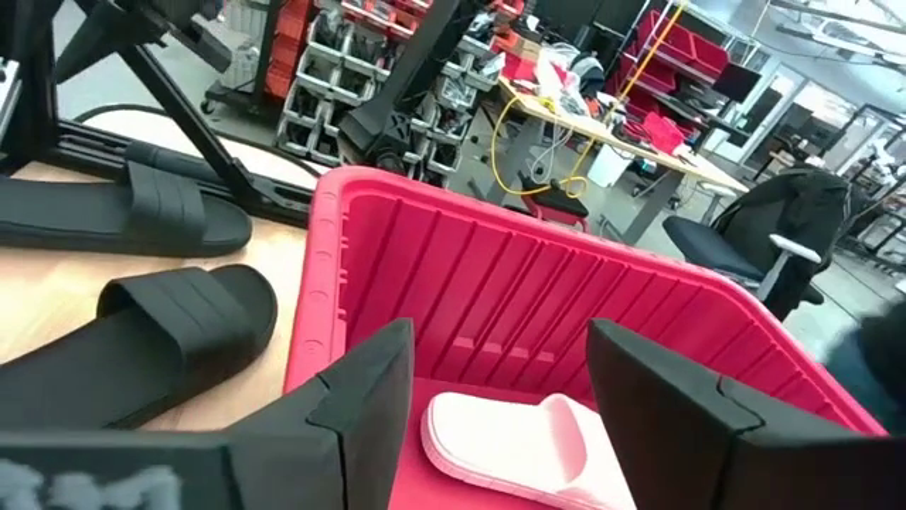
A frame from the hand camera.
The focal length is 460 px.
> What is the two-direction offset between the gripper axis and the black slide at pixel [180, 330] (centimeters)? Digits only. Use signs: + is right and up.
[-21.5, -11.6]
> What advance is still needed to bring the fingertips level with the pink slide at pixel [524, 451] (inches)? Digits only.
9.1
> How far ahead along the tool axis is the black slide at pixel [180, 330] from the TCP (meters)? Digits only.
0.202
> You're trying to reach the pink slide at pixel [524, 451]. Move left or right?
right
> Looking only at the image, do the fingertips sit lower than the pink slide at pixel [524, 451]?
no
